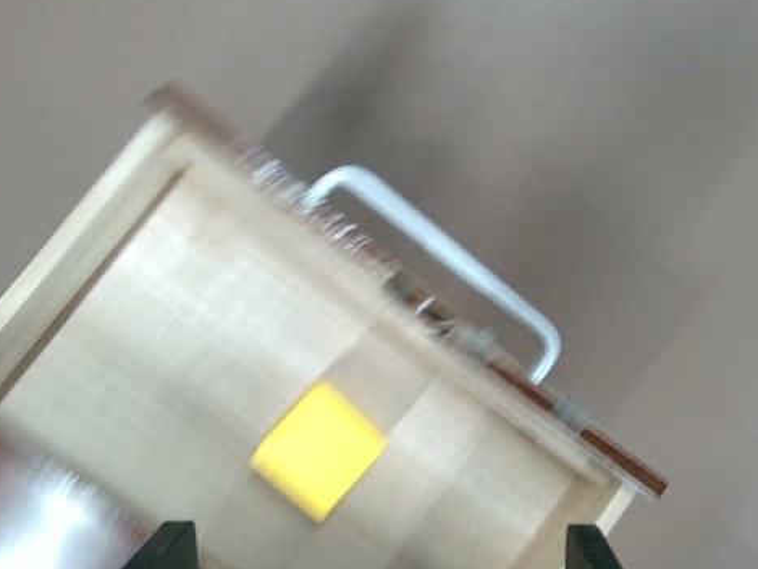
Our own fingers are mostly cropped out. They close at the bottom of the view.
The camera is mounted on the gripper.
alignment offset from the tool axis to the tray at (139,362) (centimetres): 13.6 to the left; 2.6 up
the block at (319,448) L/R of the gripper: left
the tray at (139,362) offset from the gripper tips along pointing direction (centimetres): 16.4
